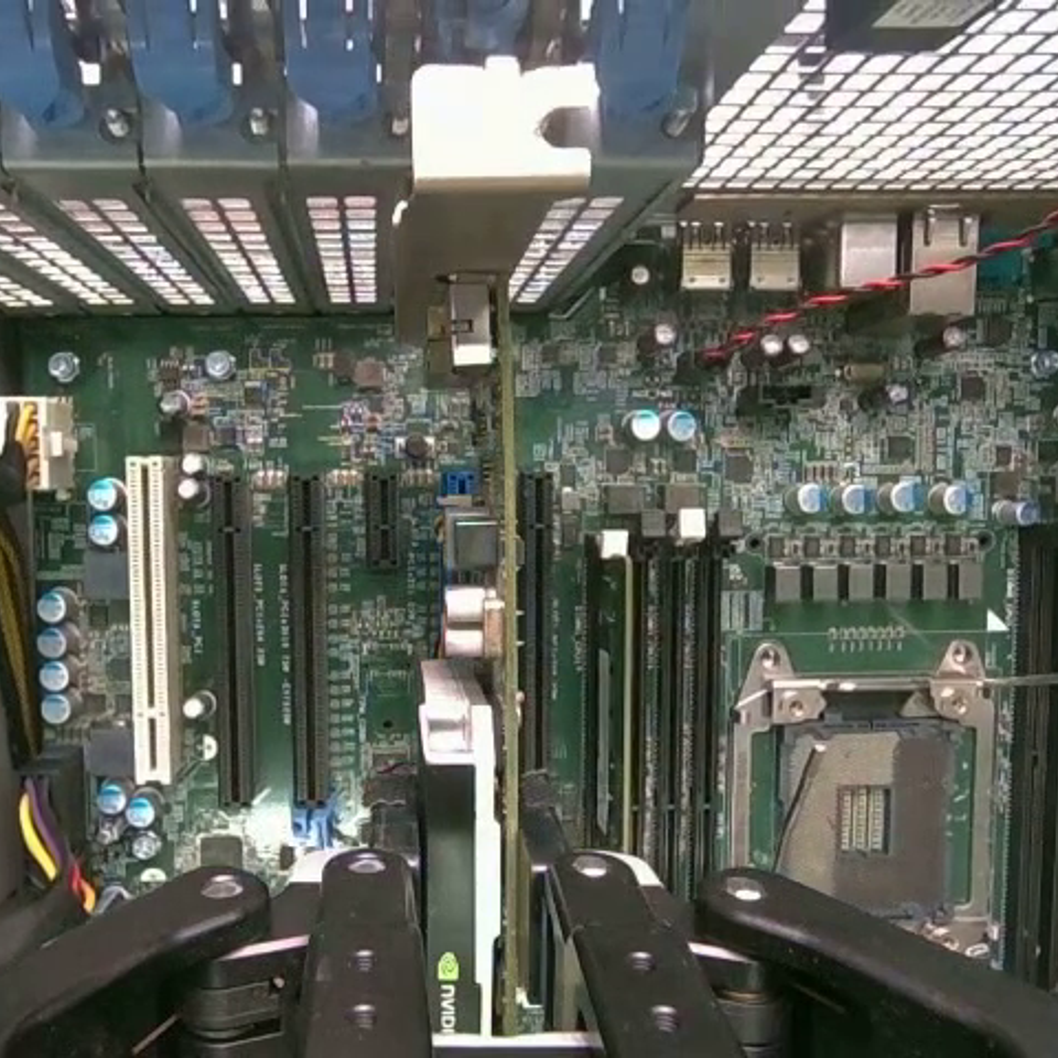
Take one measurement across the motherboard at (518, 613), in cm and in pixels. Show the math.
True span ≈ 27.3 cm
Edge pixels: (40, 613), (1023, 613)
Apparent span = 1023 − 40 = 983 px
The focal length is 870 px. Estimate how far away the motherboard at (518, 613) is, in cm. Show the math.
Distance = focal length × true span ÷ apparent span = 870 × 27.3 ÷ 983 = 24.2 cm
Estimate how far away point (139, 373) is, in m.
0.233
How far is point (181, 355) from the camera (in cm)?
23.3
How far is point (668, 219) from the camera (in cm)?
21.0
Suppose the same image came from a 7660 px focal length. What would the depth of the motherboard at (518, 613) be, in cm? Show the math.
Distance = focal length × true span ÷ apparent span = 7660 × 27.3 ÷ 983 = 212.7 cm
